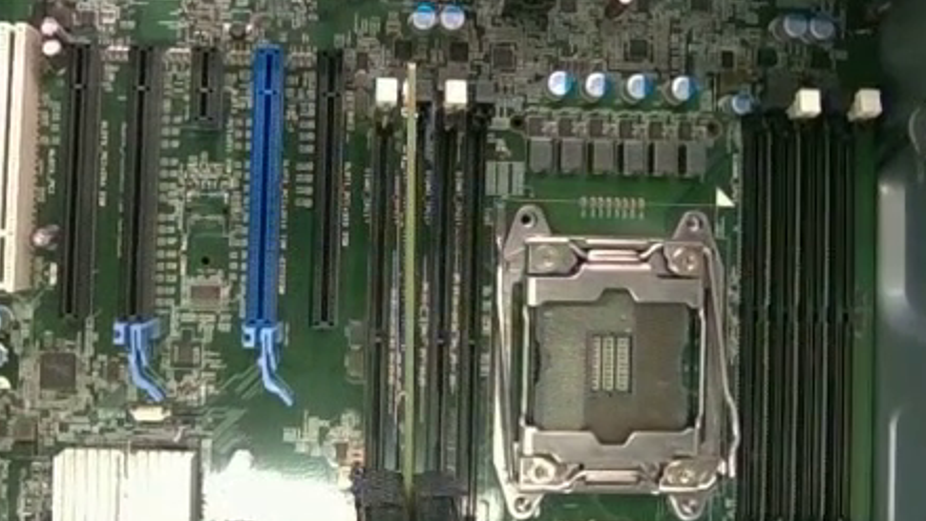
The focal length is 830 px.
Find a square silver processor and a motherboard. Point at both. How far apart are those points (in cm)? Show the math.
Square silver processor: pixel (612, 379), depth ≈ 27.8 cm
Motherboard: pixel (305, 211), depth ≈ 28.1 cm
Gap in the image plane ≈ 11.8 cm
Depth gap = 28.1 − 27.8 = 0.3 cm
Total distance = √(gap in the image plane² + depth gap²) = √(11.8² + 0.3²) = 11.8 cm
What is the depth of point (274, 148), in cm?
27.6
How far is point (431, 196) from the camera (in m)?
0.281
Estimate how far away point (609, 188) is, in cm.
28.3
